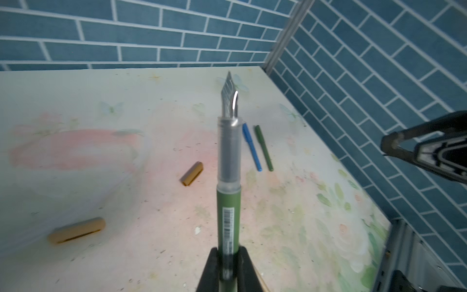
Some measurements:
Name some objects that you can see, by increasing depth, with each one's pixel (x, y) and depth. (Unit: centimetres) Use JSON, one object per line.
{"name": "blue pen", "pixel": [247, 135], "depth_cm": 43.9}
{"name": "dark green pen", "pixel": [260, 137], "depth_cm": 46.1}

